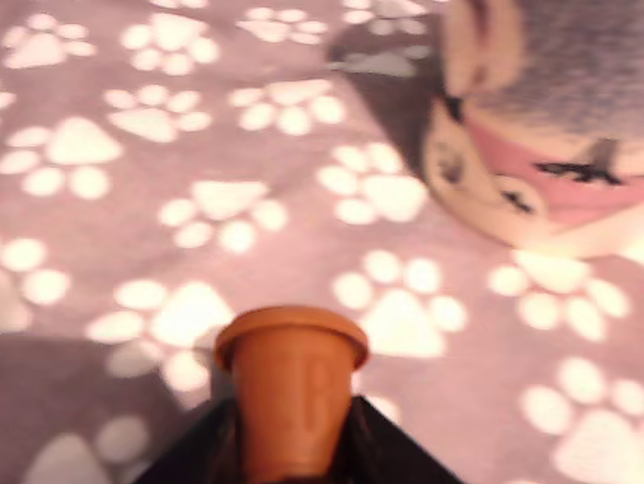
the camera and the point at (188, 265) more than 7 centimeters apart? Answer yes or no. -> Yes.
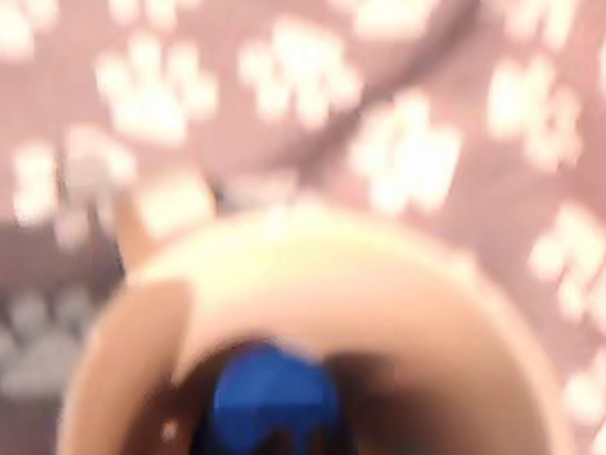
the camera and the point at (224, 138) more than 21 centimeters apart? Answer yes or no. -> Yes.
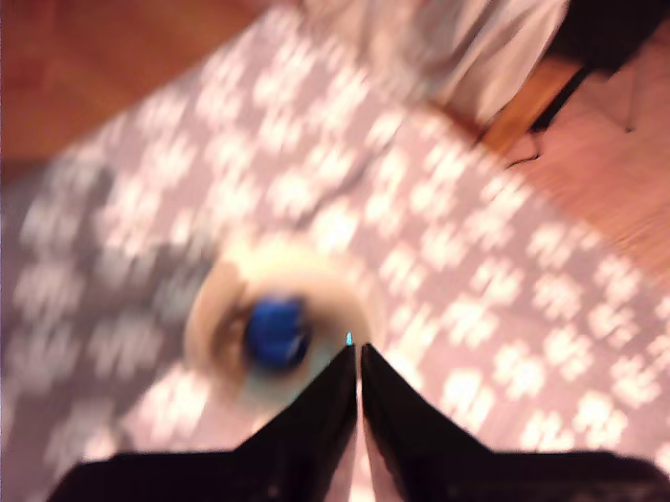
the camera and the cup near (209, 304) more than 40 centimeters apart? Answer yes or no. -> No.
